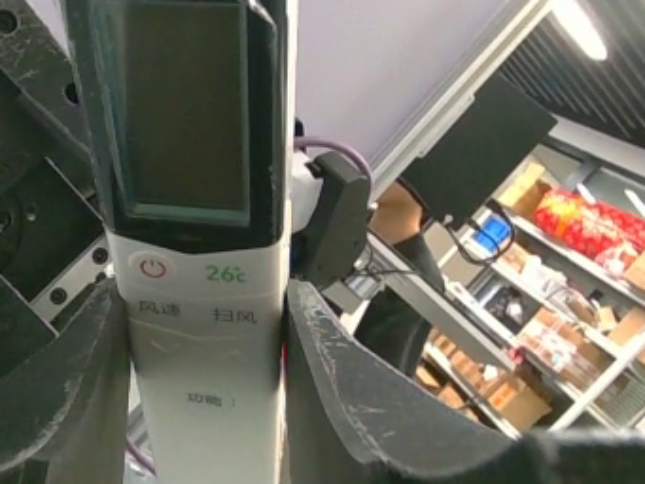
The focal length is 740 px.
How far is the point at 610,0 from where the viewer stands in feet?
13.00

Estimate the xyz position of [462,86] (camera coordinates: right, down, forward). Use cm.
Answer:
(16.2, -18.4, 88.6)

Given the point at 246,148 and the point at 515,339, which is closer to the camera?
the point at 246,148

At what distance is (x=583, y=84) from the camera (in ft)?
15.38

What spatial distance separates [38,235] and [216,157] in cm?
16.9

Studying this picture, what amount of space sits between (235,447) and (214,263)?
0.06 m

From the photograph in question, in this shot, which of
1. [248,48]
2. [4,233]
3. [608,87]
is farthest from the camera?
[608,87]

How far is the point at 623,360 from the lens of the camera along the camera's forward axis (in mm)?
4214

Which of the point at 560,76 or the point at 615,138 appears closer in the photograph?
the point at 560,76

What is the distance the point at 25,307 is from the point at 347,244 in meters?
0.32

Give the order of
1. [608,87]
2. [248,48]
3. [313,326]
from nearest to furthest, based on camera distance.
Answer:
[248,48] → [313,326] → [608,87]

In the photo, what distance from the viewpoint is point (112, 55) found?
0.294 feet

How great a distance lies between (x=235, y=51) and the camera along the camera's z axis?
3.55 inches

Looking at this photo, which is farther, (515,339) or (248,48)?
(515,339)

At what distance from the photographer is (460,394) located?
15.004 feet

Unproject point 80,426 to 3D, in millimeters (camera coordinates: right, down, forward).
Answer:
(-26, 20, 77)

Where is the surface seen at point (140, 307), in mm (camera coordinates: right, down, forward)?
(-31, 11, 124)

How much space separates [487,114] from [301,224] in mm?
626

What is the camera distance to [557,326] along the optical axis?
443.7cm

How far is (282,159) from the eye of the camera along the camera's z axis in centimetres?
10.4

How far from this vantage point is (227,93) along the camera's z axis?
0.310 feet

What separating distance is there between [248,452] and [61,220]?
12.9cm

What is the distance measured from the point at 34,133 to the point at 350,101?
2.144 feet
